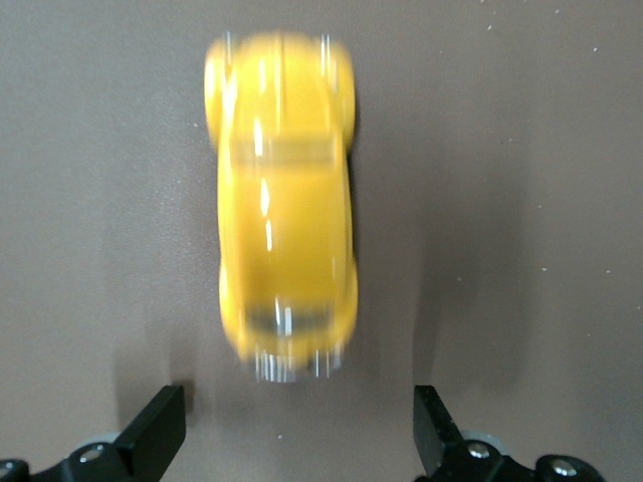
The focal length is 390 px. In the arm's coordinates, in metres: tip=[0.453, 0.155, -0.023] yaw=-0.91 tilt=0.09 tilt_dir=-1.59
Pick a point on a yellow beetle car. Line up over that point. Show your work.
Yellow beetle car: at (279, 89)
Spot straight below the gripper: (300, 392)
Gap right in the image ≈ -0.003 m
Gap up in the image ≈ 0.114 m
Image right, in the arm's axes = (cos(yaw), sin(yaw)) = (cos(-0.91), sin(-0.91)) = (0.614, -0.790)
Image up, in the arm's axes = (-sin(yaw), cos(yaw)) = (0.790, 0.614)
Move = gap right * image right + gap up * image up = -0.003 * (0.614, -0.790) + 0.114 * (0.790, 0.614) = (0.088, 0.072) m
Target = tip + move = (0.453, 0.155) + (0.088, 0.072) = (0.541, 0.227) m
Distance to move = sqrt(0.088^2 + 0.072^2) = 0.114 m
Already lined up (within 0.02 m)? 0.114 >= 0.02, so no
